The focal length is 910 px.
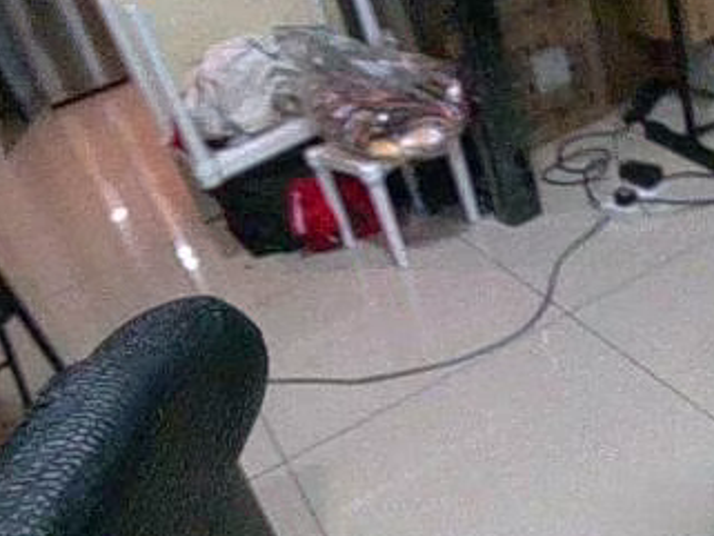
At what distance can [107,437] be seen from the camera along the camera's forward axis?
0.072m

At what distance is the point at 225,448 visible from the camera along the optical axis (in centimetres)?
9.8

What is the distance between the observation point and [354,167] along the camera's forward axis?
1.822 m

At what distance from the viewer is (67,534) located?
0.065 m

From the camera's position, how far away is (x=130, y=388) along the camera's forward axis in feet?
0.256

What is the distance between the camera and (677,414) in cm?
129.0

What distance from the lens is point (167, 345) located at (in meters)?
0.089
